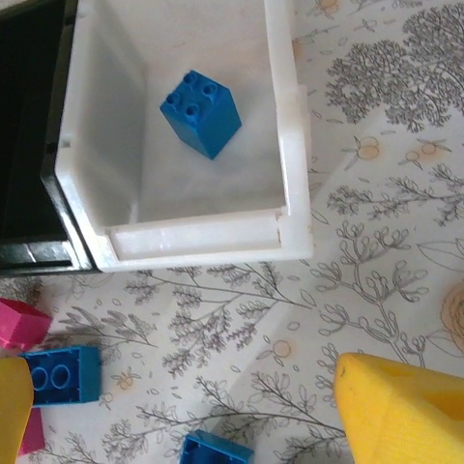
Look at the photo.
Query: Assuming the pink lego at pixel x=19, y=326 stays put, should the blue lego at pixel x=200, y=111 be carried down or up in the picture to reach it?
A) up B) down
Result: B) down
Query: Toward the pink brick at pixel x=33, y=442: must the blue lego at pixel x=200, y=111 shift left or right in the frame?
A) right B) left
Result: B) left
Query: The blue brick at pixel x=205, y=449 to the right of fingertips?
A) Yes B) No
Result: A) Yes
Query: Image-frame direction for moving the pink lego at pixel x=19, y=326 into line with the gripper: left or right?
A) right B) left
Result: A) right
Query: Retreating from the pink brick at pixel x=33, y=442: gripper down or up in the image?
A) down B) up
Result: B) up
